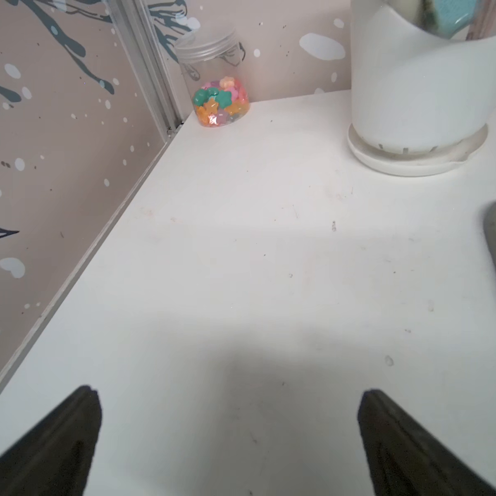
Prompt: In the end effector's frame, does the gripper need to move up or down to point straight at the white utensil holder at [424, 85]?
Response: up

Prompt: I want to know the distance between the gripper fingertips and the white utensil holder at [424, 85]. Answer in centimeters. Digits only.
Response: 23.9

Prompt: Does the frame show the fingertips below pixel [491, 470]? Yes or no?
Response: no

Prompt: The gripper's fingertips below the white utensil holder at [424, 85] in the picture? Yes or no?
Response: yes

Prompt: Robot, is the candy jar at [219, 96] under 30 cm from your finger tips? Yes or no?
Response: no

